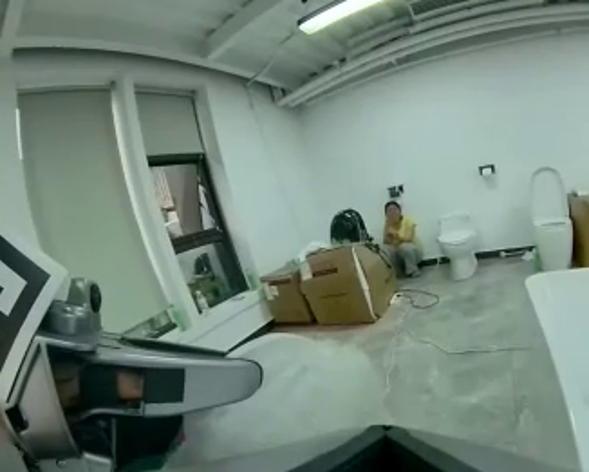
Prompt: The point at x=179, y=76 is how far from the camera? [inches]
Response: It's roughly 100.6 in from the lens.

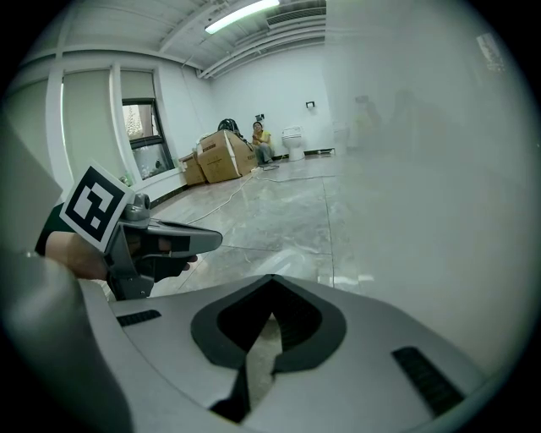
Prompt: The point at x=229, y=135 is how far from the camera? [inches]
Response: It's roughly 56.5 in from the lens.

